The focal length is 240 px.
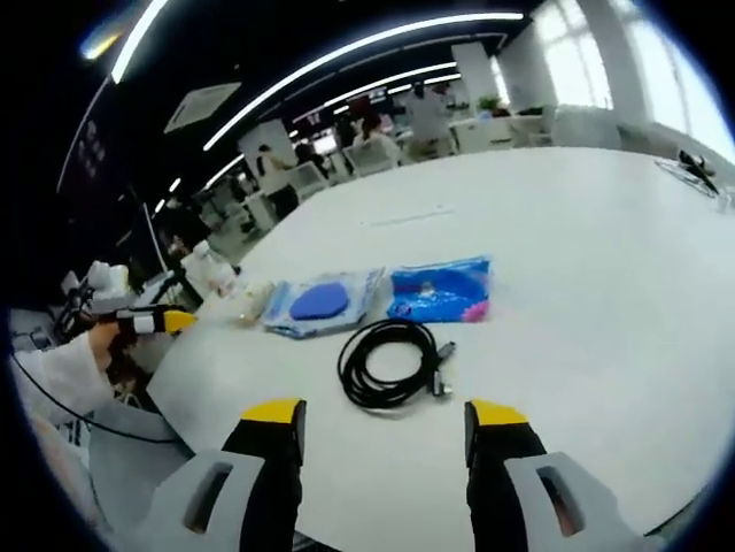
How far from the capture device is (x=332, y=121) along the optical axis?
2.887 metres

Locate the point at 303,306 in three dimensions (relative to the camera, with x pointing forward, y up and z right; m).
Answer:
(0.377, -0.030, -0.123)

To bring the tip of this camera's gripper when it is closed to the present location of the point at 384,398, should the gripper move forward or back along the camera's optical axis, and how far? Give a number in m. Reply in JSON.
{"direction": "forward", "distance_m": 0.081}

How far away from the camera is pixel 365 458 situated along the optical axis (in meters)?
0.179

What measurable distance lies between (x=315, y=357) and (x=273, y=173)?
10.927 ft

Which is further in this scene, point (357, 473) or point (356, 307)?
point (356, 307)

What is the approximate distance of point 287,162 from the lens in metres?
2.834

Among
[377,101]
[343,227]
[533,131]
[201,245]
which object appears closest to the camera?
[201,245]

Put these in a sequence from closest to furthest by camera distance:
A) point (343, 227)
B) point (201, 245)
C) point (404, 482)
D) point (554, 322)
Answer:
point (404, 482) < point (554, 322) < point (201, 245) < point (343, 227)

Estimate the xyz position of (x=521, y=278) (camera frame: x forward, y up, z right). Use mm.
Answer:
(275, 11, 183)

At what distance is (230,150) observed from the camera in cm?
386.5

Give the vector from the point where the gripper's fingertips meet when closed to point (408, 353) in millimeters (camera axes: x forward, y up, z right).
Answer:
(129, -16, 20)

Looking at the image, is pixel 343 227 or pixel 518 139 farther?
pixel 518 139

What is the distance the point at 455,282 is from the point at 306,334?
0.218 meters

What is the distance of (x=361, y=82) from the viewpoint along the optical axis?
12.297 feet

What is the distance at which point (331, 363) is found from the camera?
28.2 cm

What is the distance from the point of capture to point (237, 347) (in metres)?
0.375

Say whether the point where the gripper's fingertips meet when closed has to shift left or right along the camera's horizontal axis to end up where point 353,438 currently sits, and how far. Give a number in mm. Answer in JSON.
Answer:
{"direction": "left", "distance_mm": 37}

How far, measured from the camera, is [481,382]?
0.199m

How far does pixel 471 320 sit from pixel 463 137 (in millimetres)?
3052

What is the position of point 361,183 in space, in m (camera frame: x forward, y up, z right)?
(0.993, 0.455, -0.082)

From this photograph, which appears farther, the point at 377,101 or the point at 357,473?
the point at 377,101

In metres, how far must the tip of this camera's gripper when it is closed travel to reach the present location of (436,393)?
0.089

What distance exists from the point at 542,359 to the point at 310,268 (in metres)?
0.448

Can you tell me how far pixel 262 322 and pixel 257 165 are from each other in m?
3.299

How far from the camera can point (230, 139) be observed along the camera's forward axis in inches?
148.08

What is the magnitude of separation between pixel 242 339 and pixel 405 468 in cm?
36.2
